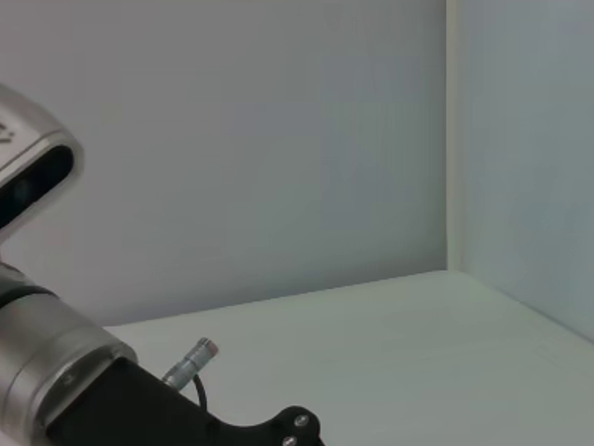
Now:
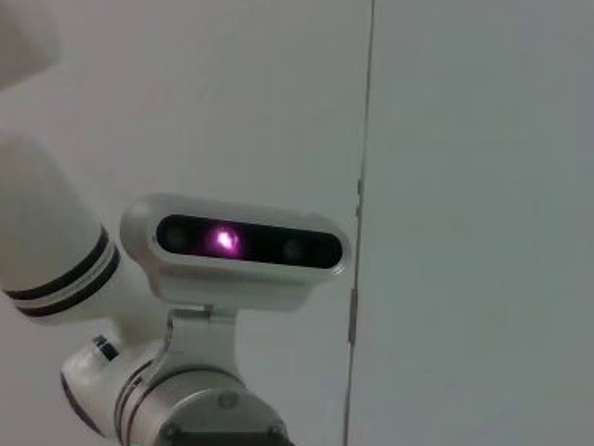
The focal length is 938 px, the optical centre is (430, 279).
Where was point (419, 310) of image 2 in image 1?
[49, 96]
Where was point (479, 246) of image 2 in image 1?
[102, 17]
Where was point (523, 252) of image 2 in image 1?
[152, 18]
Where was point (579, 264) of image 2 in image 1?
[216, 25]
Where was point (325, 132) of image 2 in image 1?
out of view
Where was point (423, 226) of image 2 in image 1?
[31, 1]
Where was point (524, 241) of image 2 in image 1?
[151, 6]
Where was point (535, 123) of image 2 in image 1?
out of view
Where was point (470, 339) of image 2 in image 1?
[114, 120]
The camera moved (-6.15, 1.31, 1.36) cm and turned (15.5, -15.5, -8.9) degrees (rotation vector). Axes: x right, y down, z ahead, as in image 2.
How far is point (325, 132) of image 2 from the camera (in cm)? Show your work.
In image 1: out of view, so can't triangulate
Estimated depth: about 69.6 cm
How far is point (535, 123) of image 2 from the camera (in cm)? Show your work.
In image 1: out of view, so can't triangulate
Estimated depth: about 71.4 cm
